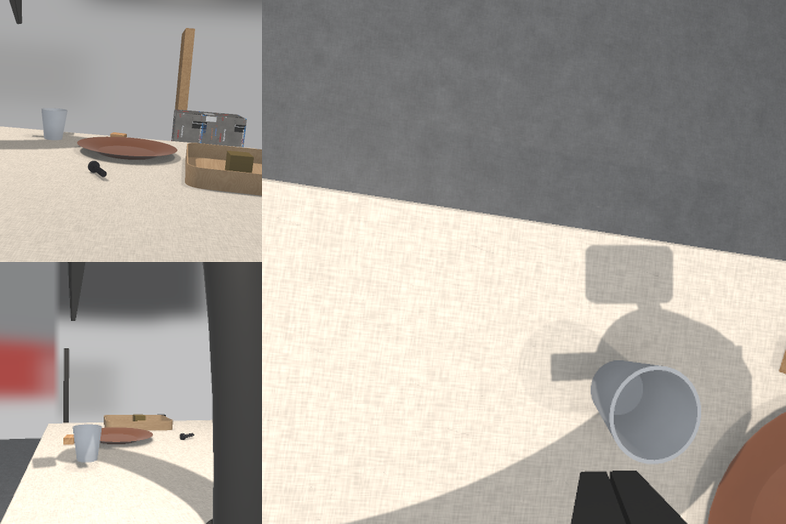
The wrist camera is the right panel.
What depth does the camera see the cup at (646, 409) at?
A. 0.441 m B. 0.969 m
A
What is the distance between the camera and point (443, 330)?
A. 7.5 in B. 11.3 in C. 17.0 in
C
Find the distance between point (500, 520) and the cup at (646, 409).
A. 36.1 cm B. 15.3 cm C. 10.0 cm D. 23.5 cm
B
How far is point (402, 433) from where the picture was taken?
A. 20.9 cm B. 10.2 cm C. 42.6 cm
C
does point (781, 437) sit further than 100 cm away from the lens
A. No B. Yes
A
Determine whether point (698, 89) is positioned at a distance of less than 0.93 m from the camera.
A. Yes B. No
B
